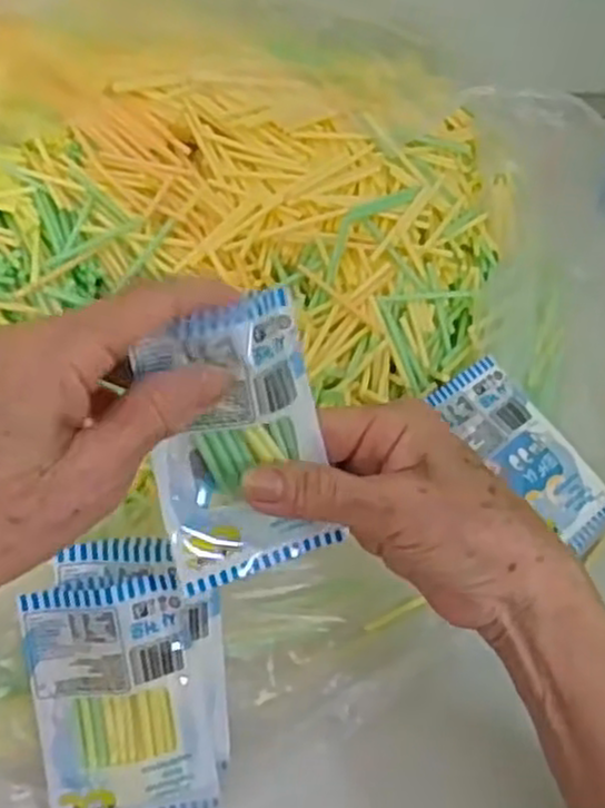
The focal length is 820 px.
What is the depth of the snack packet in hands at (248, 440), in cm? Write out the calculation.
Edges: (204, 309), (264, 570)
Real size ≈ 9.7 cm
Size in the image = √((264 - 204)² + (570 - 309)²) = 268 px
Depth = focal length · real size / size in the image = 820 · 9.7 / 268 = 29.7 cm
